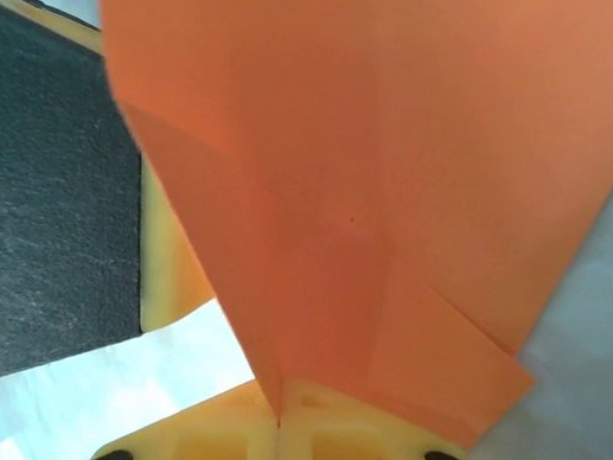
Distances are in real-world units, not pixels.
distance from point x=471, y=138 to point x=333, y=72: 27mm
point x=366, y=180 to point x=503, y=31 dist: 32mm
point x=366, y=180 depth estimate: 87mm
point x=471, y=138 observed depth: 76mm
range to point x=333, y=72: 86mm
